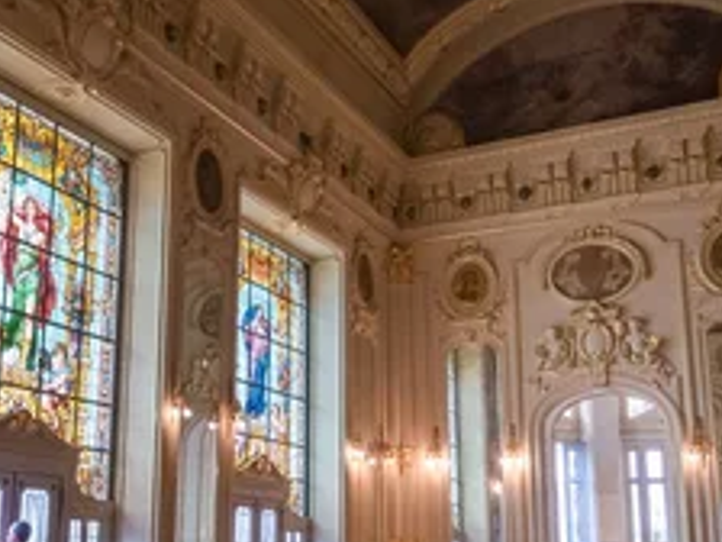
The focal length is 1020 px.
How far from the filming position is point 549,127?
53.5 ft

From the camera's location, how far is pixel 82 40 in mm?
9599

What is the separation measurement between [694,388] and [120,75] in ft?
29.1

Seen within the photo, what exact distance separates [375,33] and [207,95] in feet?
15.8

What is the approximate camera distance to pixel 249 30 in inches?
493

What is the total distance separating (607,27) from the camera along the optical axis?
15.9 metres

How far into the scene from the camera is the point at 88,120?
1029 centimetres

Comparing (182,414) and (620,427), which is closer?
(182,414)

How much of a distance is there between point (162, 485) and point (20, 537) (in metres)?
2.20

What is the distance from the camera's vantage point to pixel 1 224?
907 centimetres

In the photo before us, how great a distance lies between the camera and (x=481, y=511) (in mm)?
15326

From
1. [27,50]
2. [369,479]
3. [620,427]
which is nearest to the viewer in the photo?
[27,50]

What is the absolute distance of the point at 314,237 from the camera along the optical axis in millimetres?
14130

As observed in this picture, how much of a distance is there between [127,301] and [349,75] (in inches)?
245

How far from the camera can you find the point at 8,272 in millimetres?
9015

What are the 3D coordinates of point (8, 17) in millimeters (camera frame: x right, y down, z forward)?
(-3096, -2209, 8756)

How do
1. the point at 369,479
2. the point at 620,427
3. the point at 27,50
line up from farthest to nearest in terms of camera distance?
the point at 620,427 > the point at 369,479 > the point at 27,50

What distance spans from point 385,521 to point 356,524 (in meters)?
0.83

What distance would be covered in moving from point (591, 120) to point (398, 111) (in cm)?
298

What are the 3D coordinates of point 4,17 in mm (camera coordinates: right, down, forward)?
(-3108, -2198, 8706)

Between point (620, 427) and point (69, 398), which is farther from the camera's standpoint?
point (620, 427)

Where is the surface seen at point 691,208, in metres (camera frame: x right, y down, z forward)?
(4.54, -0.84, 15.09)

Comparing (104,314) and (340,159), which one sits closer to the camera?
(104,314)
